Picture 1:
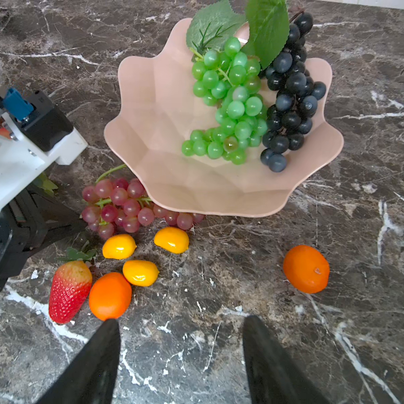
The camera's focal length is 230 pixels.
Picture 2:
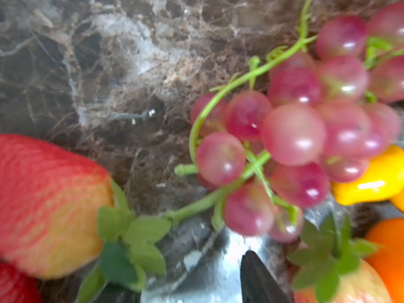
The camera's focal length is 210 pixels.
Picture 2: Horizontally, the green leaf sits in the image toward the left.
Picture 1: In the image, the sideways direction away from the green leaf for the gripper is left.
